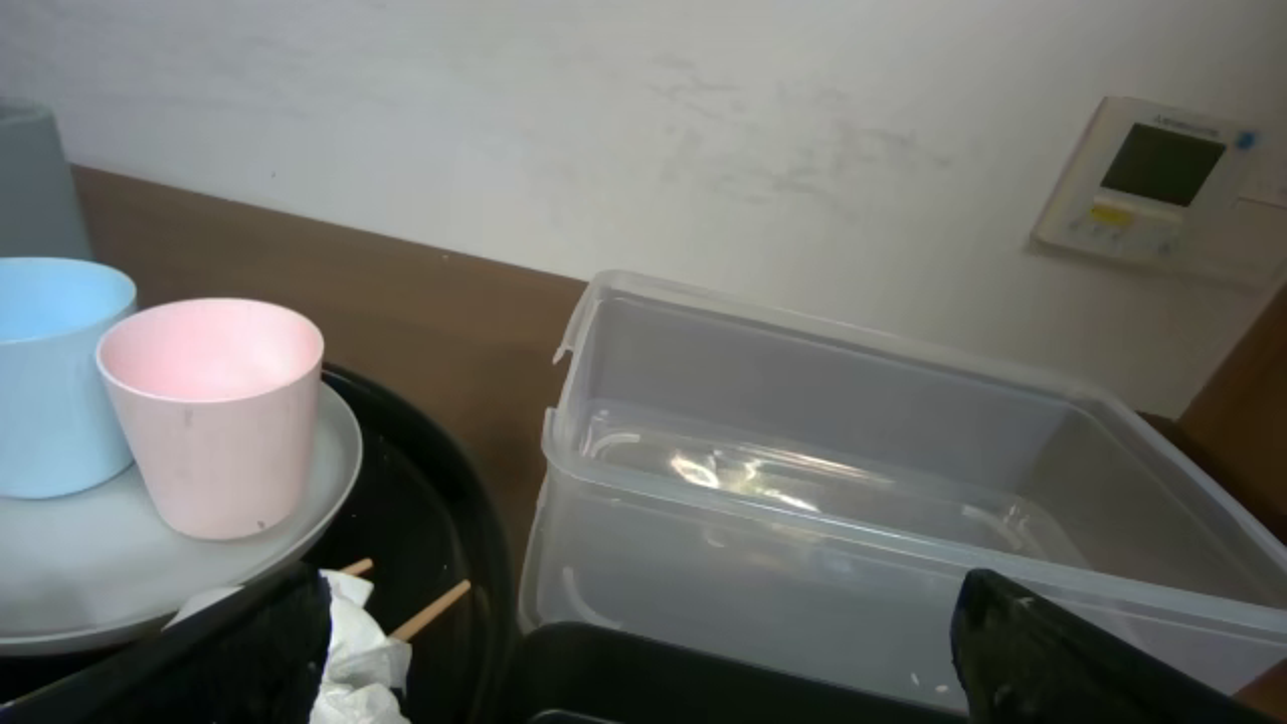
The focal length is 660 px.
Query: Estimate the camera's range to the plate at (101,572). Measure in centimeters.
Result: 25.6cm
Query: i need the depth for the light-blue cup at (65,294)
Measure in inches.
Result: 11.3in
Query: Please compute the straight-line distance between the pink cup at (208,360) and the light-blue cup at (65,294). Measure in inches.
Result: 2.9in
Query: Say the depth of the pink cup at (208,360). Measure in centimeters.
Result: 28.3cm
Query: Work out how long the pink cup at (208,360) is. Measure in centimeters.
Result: 10.2cm
